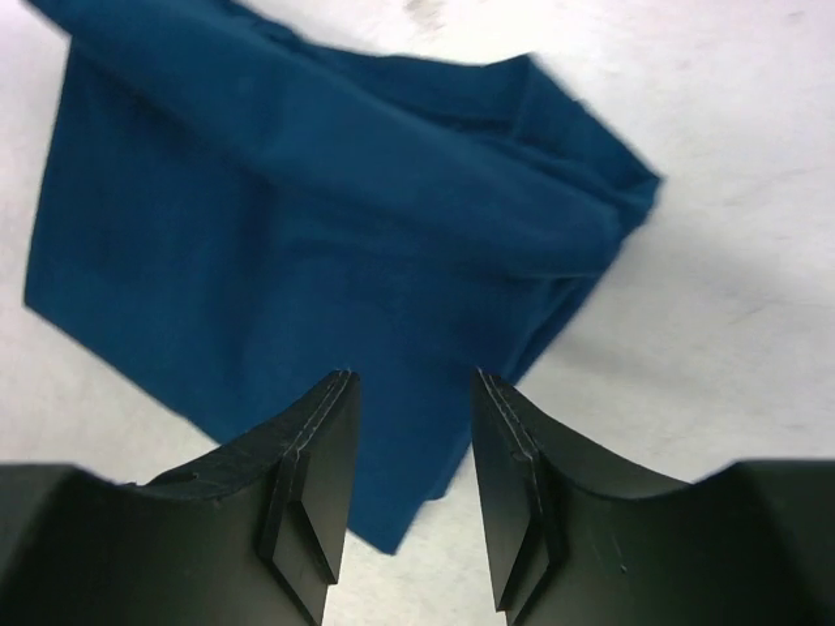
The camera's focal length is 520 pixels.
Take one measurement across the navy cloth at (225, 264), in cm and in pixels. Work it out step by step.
Real size ≈ 19.8 cm
Endpoints: (138, 385), (376, 57)
Apparent size = sqrt((376 - 138)^2 + (385 - 57)^2) = 405 px
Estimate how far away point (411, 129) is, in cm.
18.7
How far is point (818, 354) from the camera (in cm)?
20.6
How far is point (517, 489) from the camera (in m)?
0.086
